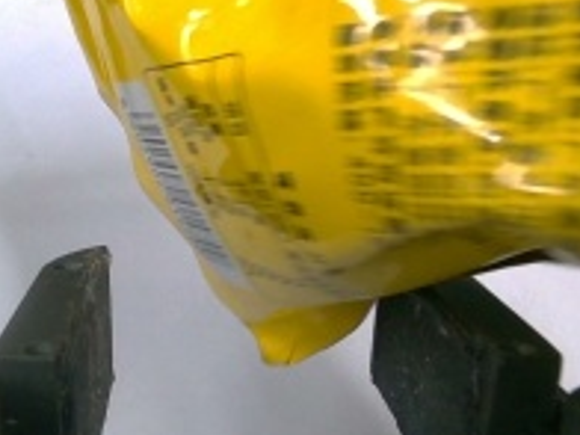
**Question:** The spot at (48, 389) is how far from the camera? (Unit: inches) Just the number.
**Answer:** 2.7

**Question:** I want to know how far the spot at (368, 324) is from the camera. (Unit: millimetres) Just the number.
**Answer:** 185

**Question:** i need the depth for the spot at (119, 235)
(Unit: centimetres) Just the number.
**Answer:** 21.4

